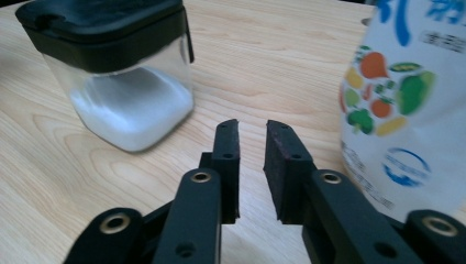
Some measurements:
depth to pixel (74, 212) ... 5.4 inches
the carton at (408, 99) distance from lens ... 4.0 inches
pixel (292, 219) camera range ... 3.2 inches
pixel (225, 250) rearward offset from pixel (316, 214) ... 2.1 inches
depth of pixel (407, 162) ... 4.1 inches
estimated depth of pixel (51, 116) ... 7.8 inches
